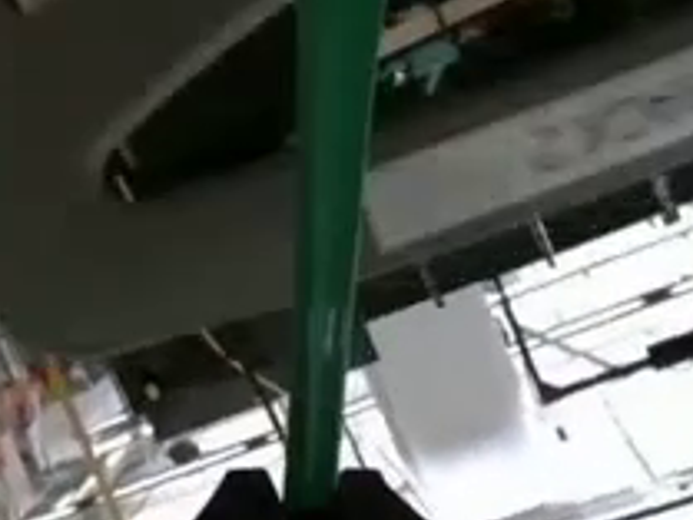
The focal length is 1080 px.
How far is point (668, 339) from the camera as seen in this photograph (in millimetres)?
3368

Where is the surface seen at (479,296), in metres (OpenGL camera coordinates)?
(0.405, -0.122, -3.521)

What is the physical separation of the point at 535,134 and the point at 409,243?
25 mm

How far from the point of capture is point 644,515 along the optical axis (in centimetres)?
354.4

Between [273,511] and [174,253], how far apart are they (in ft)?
0.299

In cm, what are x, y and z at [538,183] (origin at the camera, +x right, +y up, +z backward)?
(2.9, 1.2, -17.6)

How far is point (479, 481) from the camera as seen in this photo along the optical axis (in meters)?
3.553

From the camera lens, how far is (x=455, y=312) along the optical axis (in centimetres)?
350.4

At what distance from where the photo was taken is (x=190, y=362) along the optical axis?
104.10 inches

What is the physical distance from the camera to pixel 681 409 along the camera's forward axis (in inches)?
142.26

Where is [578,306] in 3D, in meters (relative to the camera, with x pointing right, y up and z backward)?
(0.709, -0.153, -3.518)

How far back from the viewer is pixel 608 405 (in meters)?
3.586

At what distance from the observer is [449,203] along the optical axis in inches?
6.87

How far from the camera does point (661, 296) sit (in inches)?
140.55
